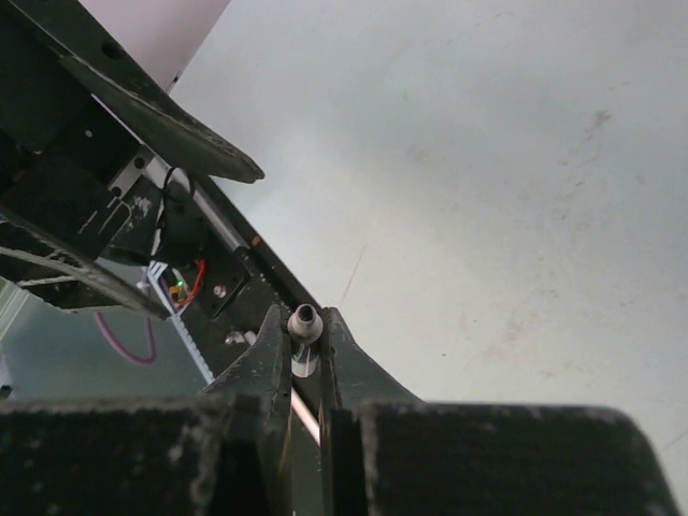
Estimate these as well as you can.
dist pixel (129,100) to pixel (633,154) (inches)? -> about 13.2in
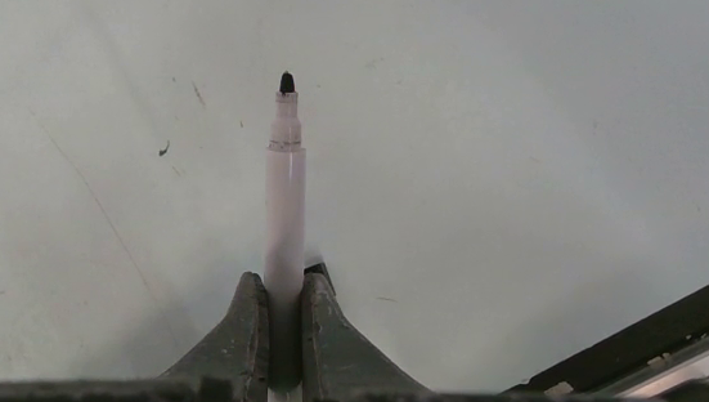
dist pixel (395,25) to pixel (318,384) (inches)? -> about 12.1in
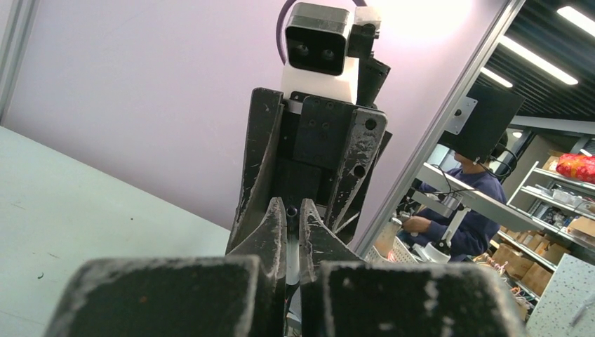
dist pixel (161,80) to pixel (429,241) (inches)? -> about 47.2in
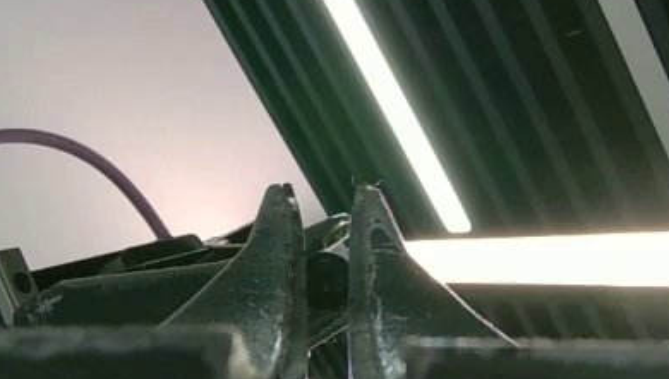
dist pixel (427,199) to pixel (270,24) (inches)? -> about 36.0in
